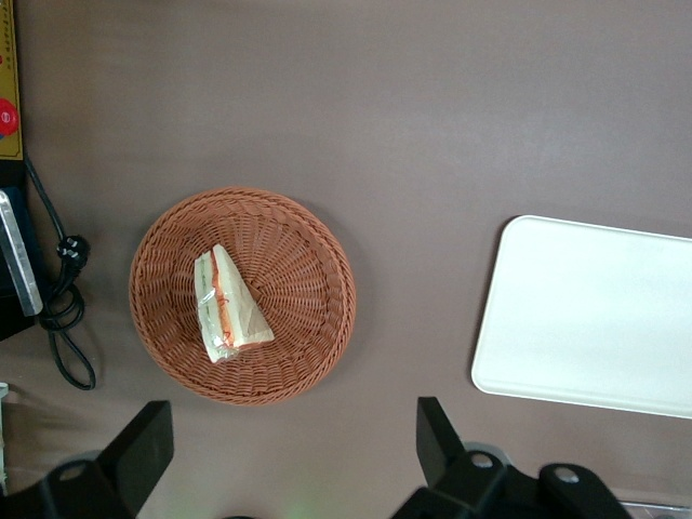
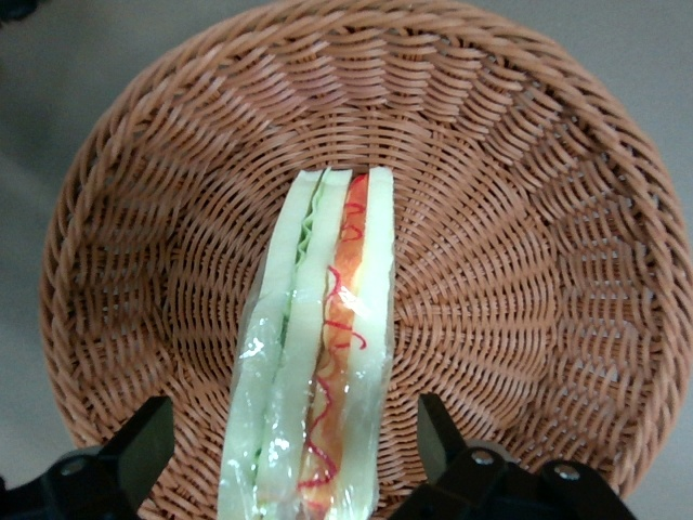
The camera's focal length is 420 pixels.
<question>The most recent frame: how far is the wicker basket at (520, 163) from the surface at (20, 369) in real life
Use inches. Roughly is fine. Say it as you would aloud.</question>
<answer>Twelve inches</answer>
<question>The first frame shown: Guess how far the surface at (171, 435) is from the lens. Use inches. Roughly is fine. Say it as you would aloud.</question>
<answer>Six inches</answer>
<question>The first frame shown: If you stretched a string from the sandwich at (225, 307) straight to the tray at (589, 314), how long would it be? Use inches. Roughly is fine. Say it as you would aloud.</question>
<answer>Twenty inches</answer>
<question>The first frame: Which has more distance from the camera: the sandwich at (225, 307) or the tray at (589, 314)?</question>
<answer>The tray</answer>
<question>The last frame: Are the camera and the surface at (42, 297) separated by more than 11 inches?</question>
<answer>No</answer>
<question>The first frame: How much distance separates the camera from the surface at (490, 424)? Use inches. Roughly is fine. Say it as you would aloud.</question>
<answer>Twenty-five inches</answer>
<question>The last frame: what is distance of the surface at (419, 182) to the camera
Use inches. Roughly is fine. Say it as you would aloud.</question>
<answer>Eight inches</answer>
